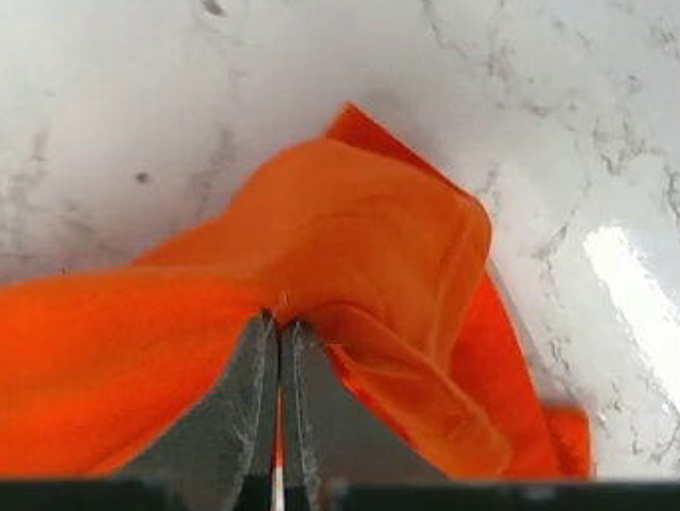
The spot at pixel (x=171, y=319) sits 23.1 cm from the camera.
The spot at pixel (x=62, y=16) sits 34.3 cm from the camera.
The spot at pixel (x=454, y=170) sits 30.9 cm from the camera.
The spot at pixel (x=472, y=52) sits 30.3 cm from the camera.
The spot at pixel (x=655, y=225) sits 29.3 cm from the camera.
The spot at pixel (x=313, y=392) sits 10.6 cm from the camera.
